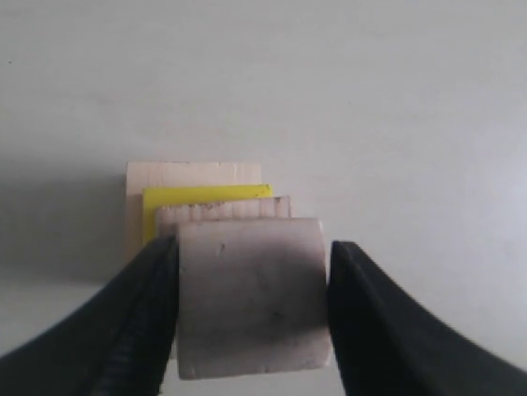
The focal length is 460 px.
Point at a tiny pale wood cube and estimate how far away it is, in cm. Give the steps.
Pixel: (251, 281)
Edge pixels: (246, 220), (255, 372)
Span in the image = √((255 - 246)² + (372 - 220)²) = 152 px
Physical span ≈ 3.5 cm
Depth = focal length × physical span / span in the image = 460 × 3.5 / 152 = 10.6 cm
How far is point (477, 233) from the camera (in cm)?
40.3
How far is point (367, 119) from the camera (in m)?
0.395
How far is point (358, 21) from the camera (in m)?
0.408
